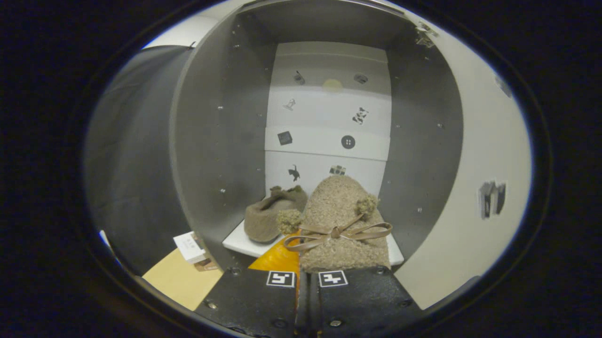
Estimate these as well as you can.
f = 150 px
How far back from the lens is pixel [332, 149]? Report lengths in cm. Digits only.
40.2
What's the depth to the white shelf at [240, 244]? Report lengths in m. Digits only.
0.254
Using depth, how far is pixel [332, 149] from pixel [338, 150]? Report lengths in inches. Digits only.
0.6
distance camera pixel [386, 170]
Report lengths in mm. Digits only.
388
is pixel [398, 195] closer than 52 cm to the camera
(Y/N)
Y
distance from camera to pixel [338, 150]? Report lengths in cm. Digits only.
40.0
